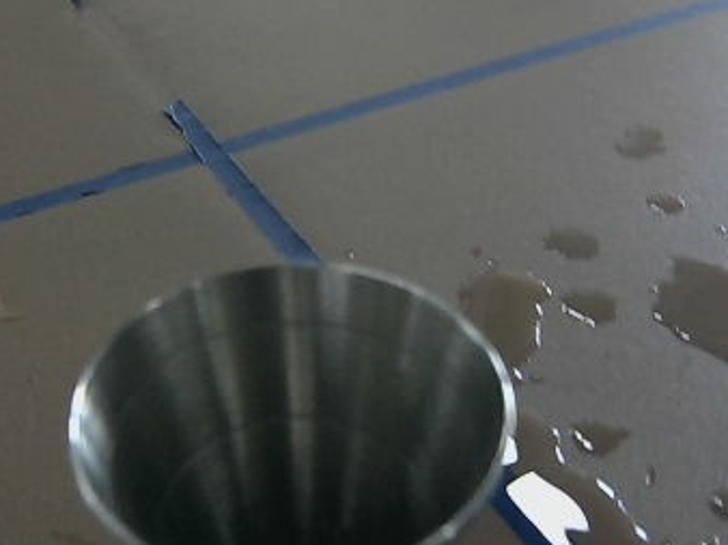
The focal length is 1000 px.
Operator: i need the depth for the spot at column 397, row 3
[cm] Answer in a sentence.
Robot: The estimated depth of the spot at column 397, row 3 from the camera is 46.2 cm.
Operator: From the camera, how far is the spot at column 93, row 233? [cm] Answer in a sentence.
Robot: The camera sees the spot at column 93, row 233 at a depth of 32.7 cm.
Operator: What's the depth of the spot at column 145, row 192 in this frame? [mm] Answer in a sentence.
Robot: From where the picture was taken, the spot at column 145, row 192 is about 344 mm away.
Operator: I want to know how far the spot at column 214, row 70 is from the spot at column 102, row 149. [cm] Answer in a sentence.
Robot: The Euclidean distance from the spot at column 214, row 70 to the spot at column 102, row 149 measures 7.0 cm.
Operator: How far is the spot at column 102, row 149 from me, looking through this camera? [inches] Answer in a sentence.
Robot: Looking through the camera, the spot at column 102, row 149 is about 14.4 in away.
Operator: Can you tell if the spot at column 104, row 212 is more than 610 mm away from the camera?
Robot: Nope
